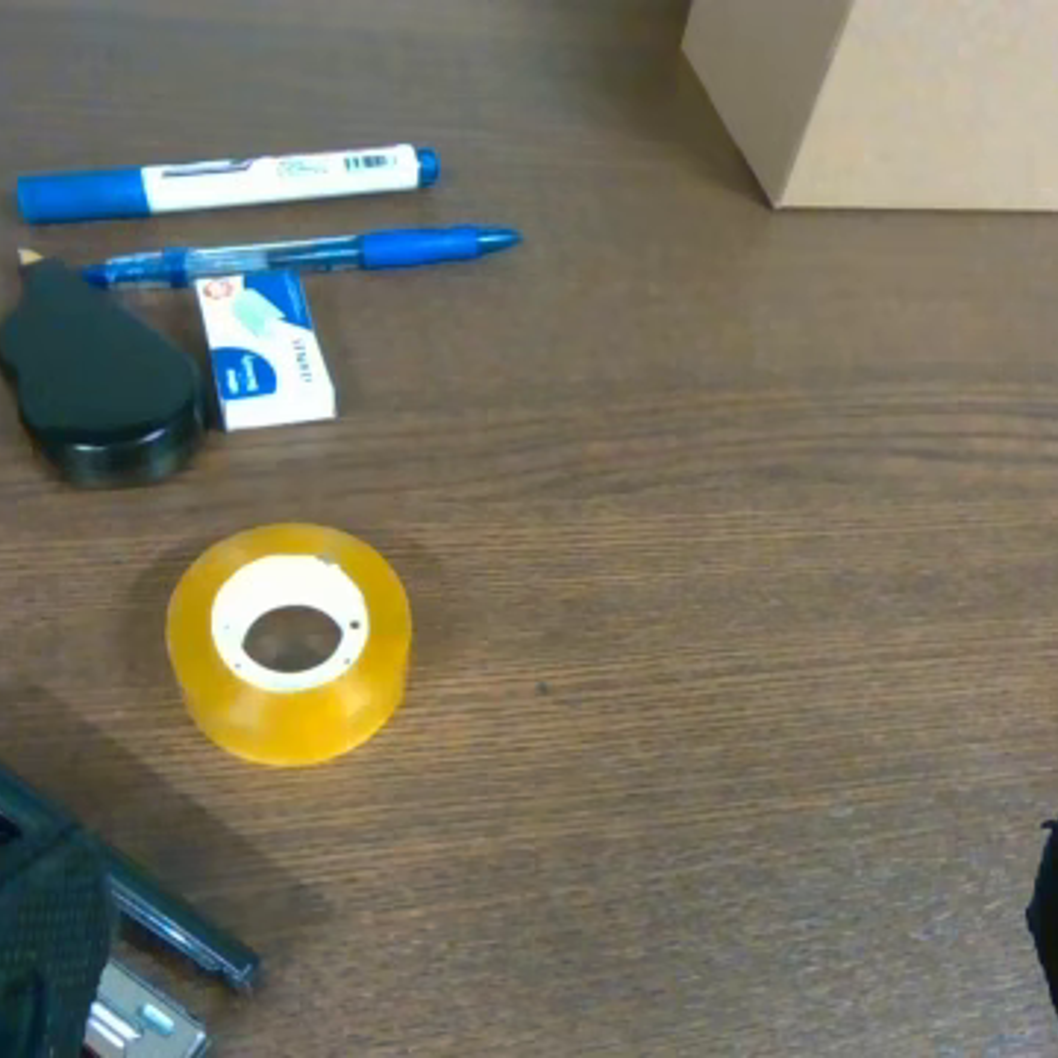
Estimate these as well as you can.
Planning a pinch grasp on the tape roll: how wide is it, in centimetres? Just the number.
5.2
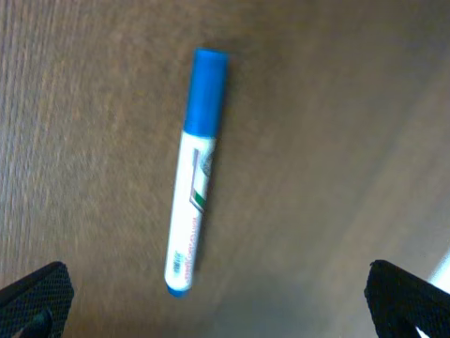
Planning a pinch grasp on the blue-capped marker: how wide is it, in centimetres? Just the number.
1.6
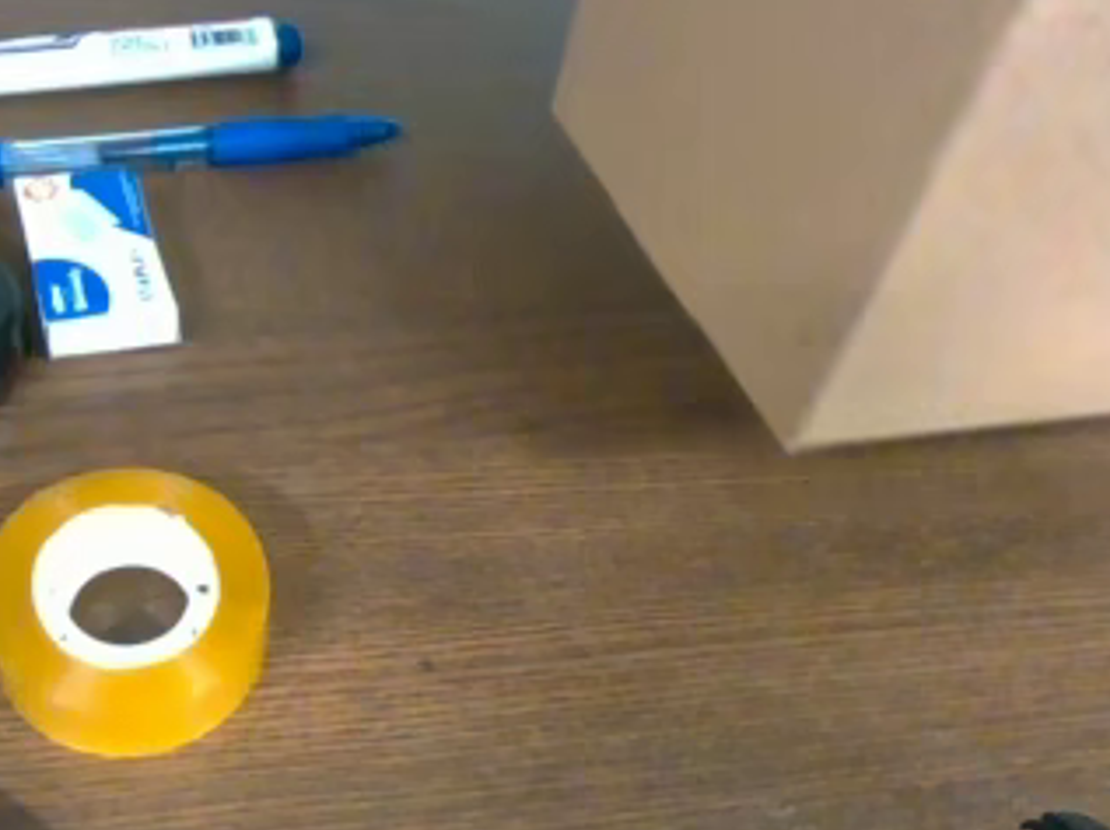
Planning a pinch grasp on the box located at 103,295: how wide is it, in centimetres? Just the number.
2.9
